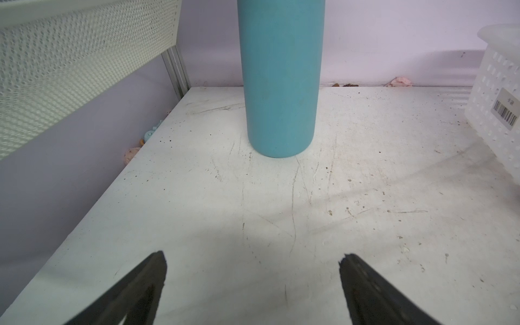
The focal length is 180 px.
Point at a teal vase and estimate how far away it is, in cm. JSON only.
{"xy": [280, 26], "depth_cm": 15.8}
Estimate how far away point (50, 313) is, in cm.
16.6
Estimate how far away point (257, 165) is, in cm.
26.2
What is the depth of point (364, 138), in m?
0.278
